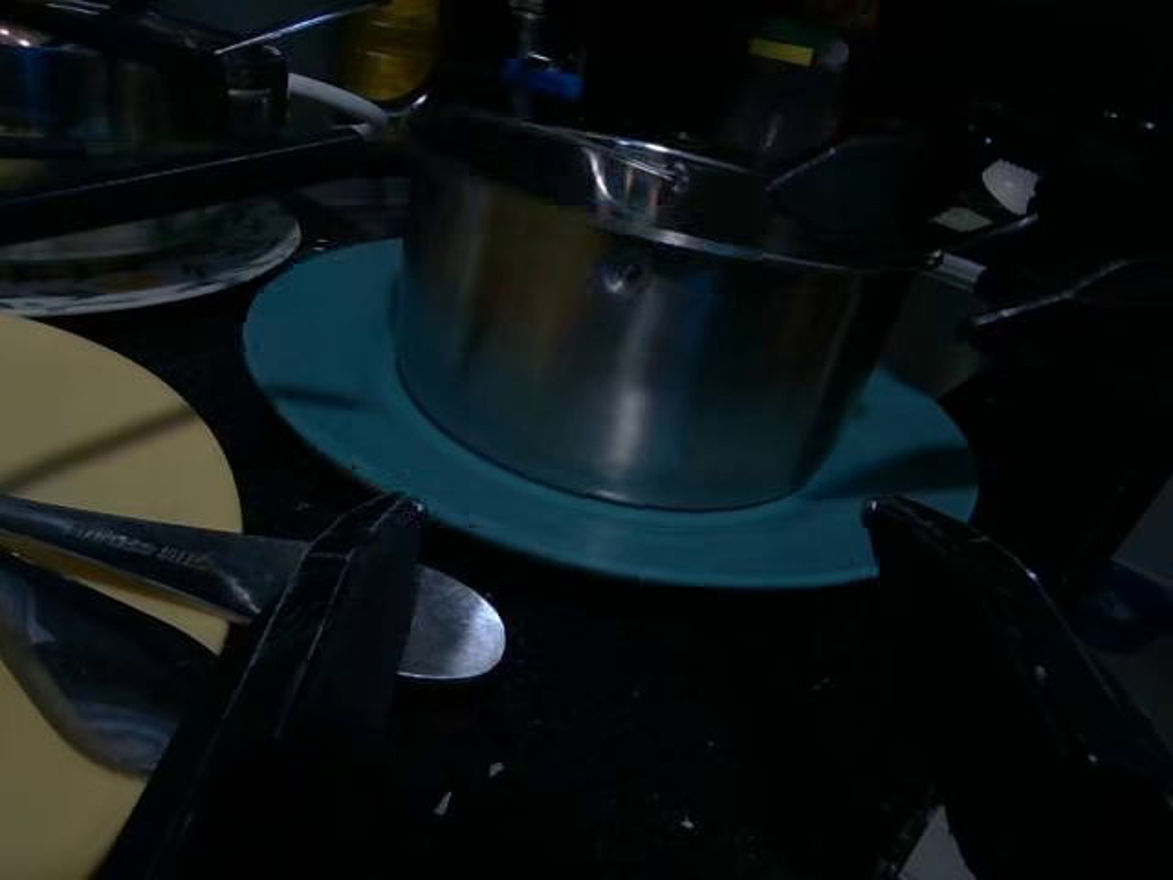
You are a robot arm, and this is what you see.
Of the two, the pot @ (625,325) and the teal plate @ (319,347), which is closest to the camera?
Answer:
Closer: the pot
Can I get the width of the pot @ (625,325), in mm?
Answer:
128 millimeters or so.
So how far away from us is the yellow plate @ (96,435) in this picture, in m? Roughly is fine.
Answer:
About 0.16 meters from the camera.
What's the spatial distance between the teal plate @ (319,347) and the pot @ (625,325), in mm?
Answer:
Just about 96 millimeters.
